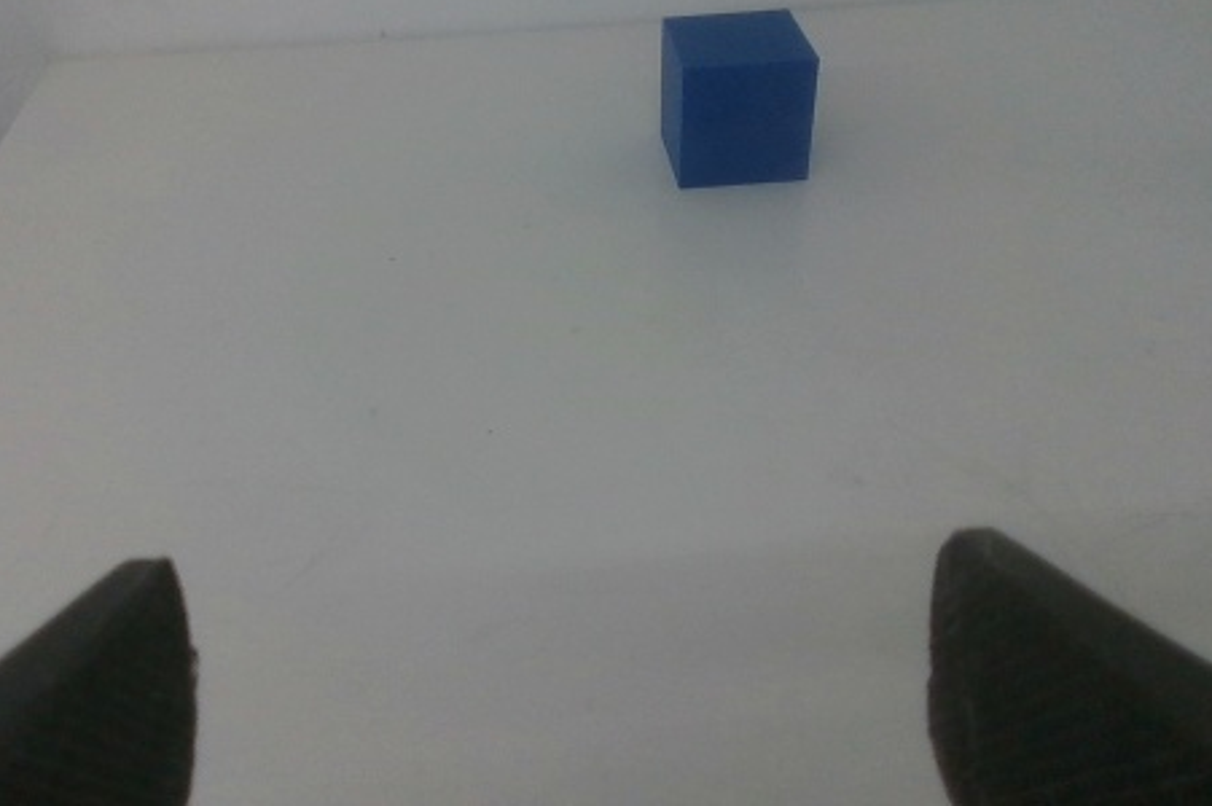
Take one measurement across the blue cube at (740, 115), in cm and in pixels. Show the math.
Physical size ~ 6.4 cm
Endpoints: (740, 14), (740, 184)
Apparent size = 184 - 14 = 170 px
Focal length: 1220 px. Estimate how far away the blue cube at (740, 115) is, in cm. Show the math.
Distance from the camera = focal length * physical size / apparent size = 1220 * 6.4 / 170 = 45.9 cm
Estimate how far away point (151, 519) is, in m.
0.339
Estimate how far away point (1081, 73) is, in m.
0.540
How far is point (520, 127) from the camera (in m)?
0.527
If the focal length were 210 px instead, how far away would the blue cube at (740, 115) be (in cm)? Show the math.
Distance from the camera = focal length * physical size / apparent size = 210 * 6.4 / 170 = 7.9 cm
